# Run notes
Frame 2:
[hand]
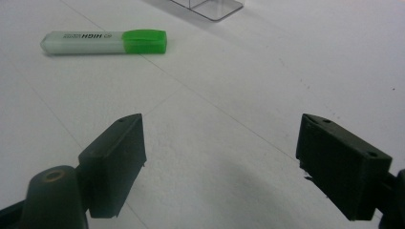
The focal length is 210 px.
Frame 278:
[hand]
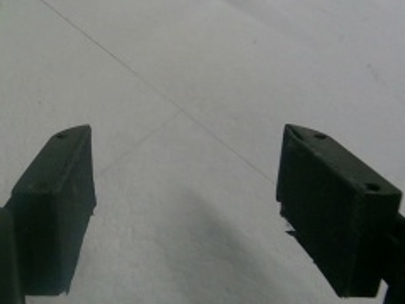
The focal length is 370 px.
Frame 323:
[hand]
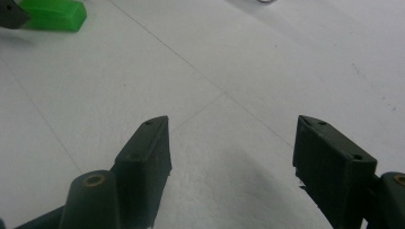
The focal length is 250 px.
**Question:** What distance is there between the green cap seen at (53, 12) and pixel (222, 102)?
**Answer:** 14 centimetres

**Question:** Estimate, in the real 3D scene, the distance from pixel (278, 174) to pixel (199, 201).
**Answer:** 4 centimetres

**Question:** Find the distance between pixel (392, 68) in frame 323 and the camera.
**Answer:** 17 centimetres

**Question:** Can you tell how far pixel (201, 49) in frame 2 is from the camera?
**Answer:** 21 centimetres

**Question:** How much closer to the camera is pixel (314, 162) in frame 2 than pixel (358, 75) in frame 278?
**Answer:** 11 centimetres

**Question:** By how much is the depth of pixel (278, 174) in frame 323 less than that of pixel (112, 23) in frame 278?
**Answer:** 6 centimetres

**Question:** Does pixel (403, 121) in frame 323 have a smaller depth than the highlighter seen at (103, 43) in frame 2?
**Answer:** Yes

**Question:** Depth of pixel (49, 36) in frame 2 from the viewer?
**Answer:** 20 centimetres

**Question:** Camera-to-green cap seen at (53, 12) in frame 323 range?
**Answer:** 18 centimetres

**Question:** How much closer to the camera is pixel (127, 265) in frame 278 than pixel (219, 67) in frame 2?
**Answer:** 7 centimetres

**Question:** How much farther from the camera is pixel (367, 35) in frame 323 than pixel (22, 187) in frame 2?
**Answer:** 6 centimetres

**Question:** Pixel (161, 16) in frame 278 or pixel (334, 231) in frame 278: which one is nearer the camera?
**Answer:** Pixel (334, 231) in frame 278

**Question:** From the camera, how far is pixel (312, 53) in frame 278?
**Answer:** 19 centimetres

